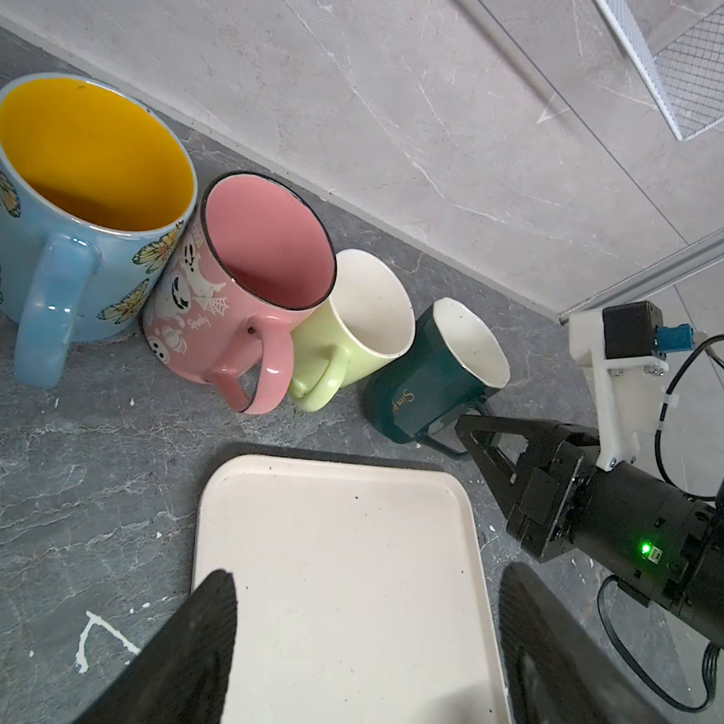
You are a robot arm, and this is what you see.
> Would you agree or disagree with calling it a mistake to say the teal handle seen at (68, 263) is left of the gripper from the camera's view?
disagree
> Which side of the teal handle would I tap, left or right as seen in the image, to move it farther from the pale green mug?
right
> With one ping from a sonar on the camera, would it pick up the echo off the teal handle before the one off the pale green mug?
yes
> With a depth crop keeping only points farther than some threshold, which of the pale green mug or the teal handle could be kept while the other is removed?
the pale green mug
